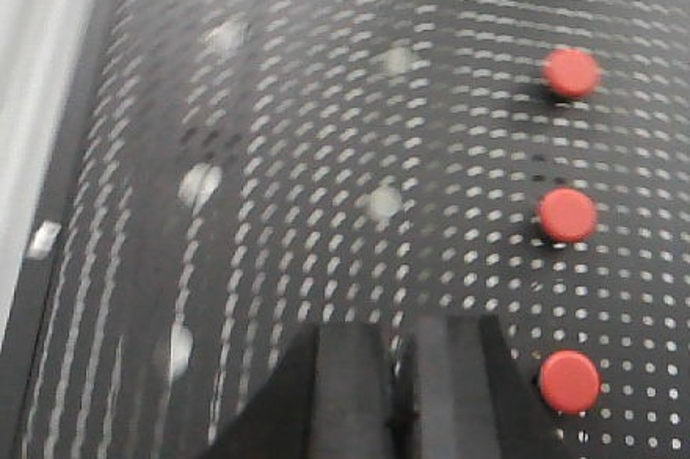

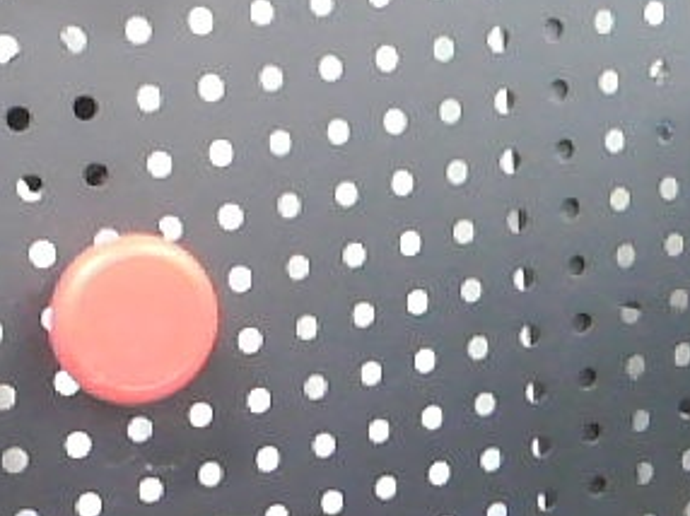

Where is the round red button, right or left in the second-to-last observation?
right
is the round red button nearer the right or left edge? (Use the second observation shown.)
left
